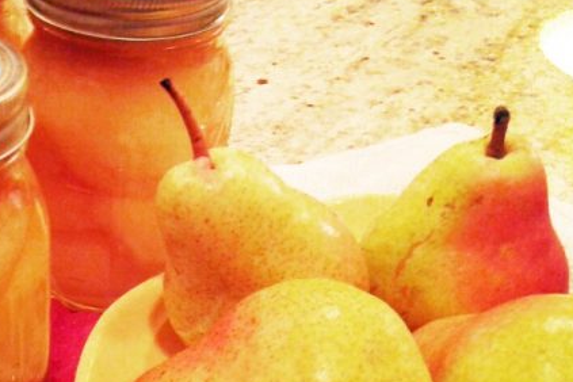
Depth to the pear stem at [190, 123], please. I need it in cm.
44.4 cm
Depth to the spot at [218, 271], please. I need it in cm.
44.8 cm
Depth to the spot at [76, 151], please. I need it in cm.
48.0 cm
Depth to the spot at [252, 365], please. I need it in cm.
38.9 cm
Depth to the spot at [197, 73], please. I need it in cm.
47.9 cm
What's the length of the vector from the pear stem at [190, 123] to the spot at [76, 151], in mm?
51 mm
